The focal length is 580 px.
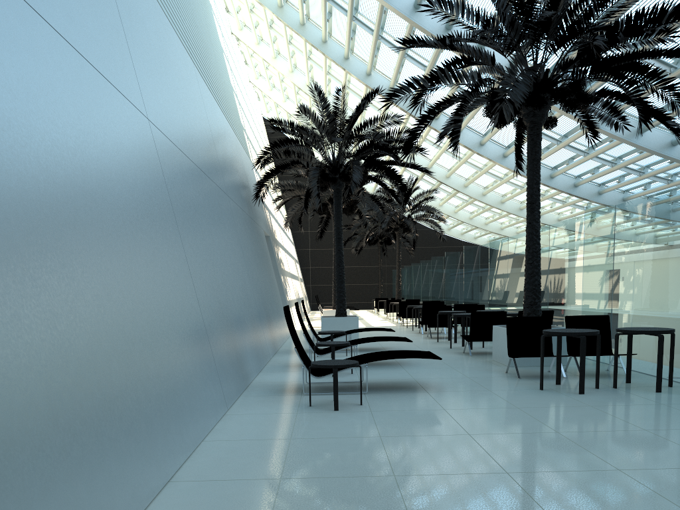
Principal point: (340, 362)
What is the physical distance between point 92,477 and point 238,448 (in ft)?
6.63

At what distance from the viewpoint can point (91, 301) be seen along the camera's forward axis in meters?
3.58

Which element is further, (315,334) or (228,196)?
(315,334)

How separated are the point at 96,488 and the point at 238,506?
0.91 m

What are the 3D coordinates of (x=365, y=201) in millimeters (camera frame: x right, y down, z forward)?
(916, -5778, 20753)

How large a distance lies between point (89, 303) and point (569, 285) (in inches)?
393

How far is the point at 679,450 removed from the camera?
4684 millimetres

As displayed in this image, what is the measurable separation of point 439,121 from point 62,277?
20233 mm

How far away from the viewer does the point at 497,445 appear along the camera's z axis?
493 centimetres

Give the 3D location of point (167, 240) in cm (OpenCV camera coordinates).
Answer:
(-172, -123, 579)

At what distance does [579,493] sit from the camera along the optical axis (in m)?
3.75

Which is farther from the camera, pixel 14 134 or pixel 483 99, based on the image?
pixel 483 99

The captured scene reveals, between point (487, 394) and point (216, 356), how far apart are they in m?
3.38

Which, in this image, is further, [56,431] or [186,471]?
[186,471]

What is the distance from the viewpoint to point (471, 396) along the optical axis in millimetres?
7231

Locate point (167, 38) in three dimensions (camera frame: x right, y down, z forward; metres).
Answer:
(-2.59, -4.87, 8.71)

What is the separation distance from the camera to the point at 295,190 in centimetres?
2006

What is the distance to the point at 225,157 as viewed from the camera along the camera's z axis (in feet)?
40.4

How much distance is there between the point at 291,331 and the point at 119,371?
389 cm

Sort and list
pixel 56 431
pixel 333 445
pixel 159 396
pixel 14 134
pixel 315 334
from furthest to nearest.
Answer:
pixel 315 334, pixel 333 445, pixel 159 396, pixel 14 134, pixel 56 431

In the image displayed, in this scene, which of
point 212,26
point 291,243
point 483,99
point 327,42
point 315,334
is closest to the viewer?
point 483,99

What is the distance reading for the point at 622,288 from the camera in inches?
368

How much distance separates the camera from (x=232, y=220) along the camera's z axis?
10.9 meters
